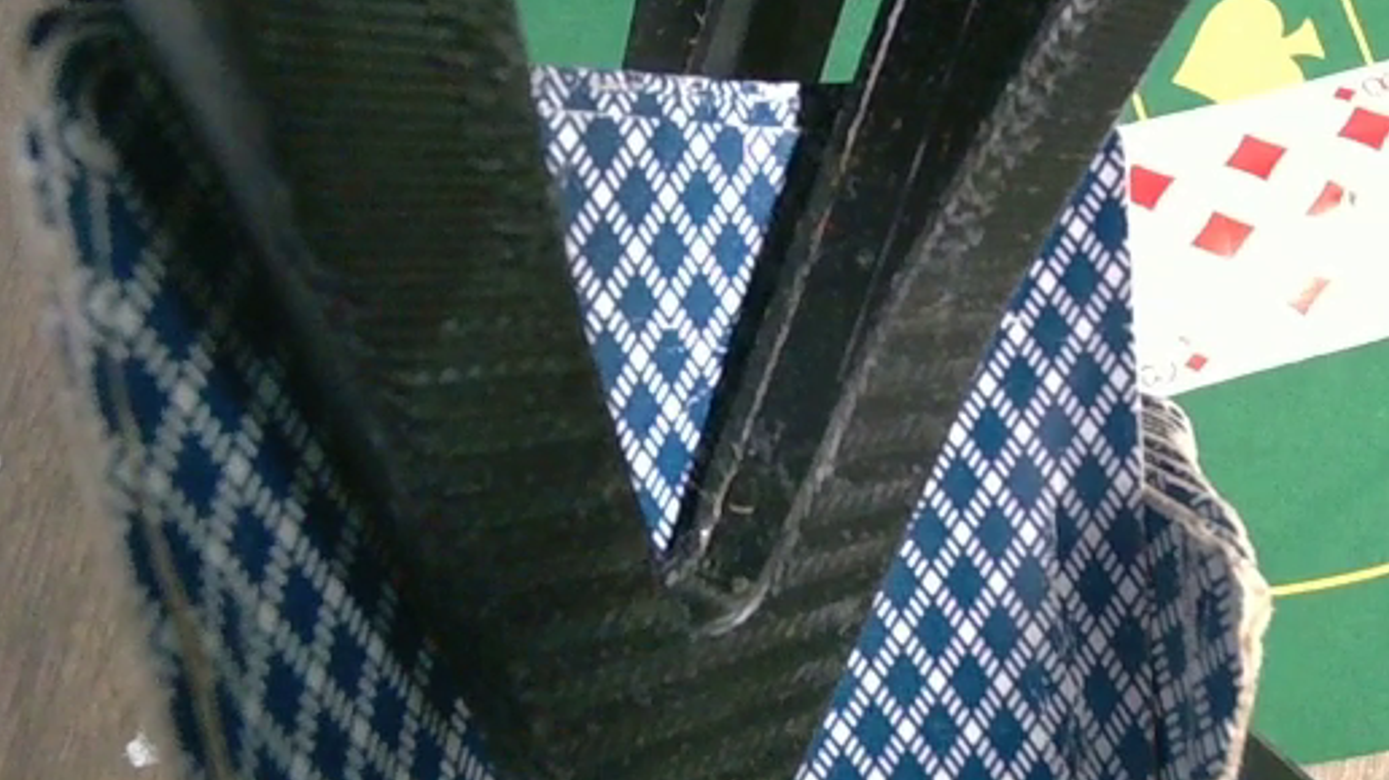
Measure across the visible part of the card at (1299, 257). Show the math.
Physical span ≈ 6.0 cm
Edges: (1260, 98), (1324, 354)
Span in the image = √((1324 - 1260)² + (354 - 98)²) = 264 px
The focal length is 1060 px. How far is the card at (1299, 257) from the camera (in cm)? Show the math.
Depth = focal length · physical span / span in the image = 1060 · 6.0 / 264 = 24.1 cm
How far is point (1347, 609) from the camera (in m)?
0.225
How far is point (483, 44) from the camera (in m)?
0.036
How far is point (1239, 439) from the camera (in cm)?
23.0
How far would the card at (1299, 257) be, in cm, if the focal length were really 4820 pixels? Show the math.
Depth = focal length · physical span / span in the image = 4820 · 6.0 / 264 = 109.5 cm
